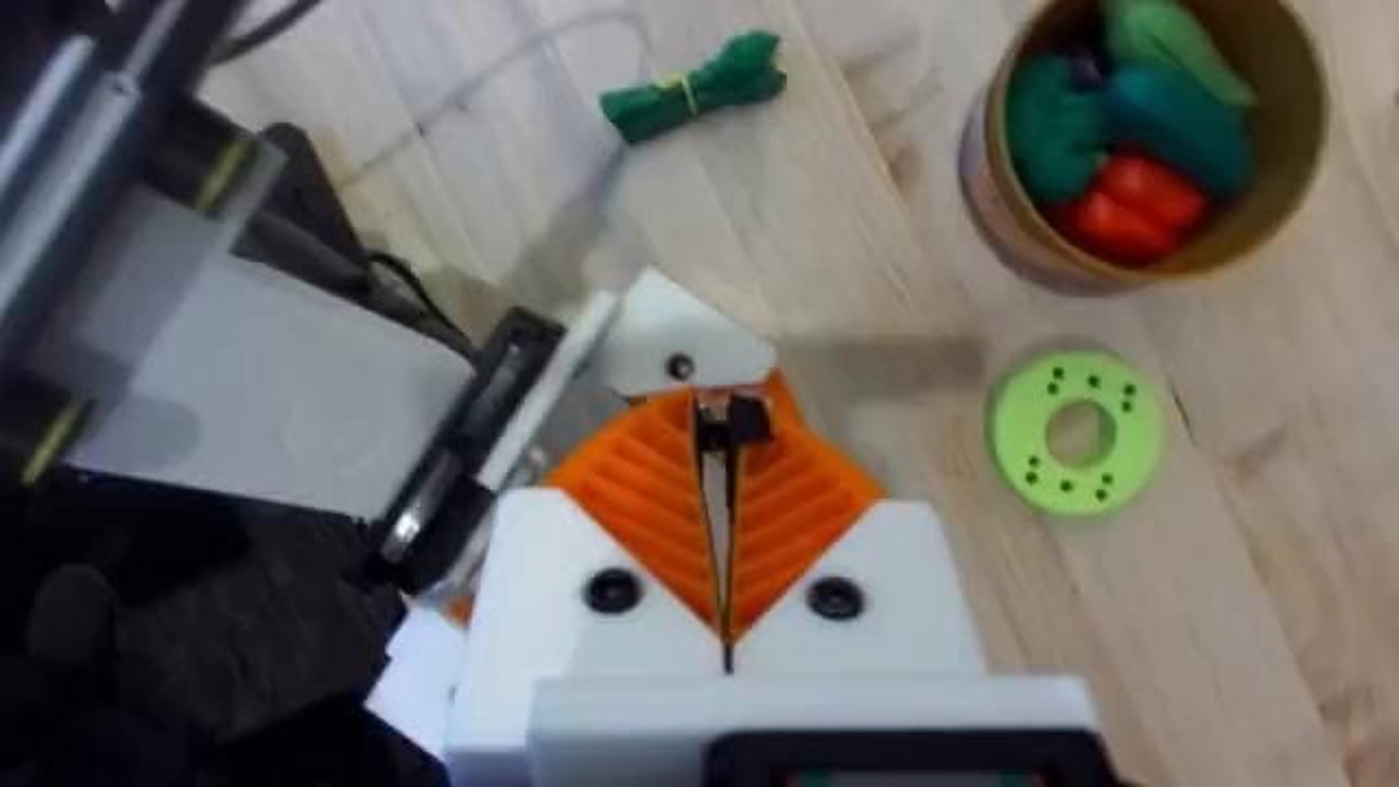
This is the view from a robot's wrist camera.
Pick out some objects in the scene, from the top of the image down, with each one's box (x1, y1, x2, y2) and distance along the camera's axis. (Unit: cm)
- green toy: [1104, 0, 1257, 107]; 34.8 cm
- brown cardboard bowl: [984, 0, 1329, 286]; 34.9 cm
- green cable bundle: [599, 31, 787, 144]; 41.9 cm
- teal toy: [1006, 55, 1108, 205]; 36.9 cm
- teal toy: [1104, 66, 1253, 201]; 33.7 cm
- red toy: [1054, 153, 1209, 265]; 37.9 cm
- green toy: [988, 352, 1163, 516]; 42.7 cm

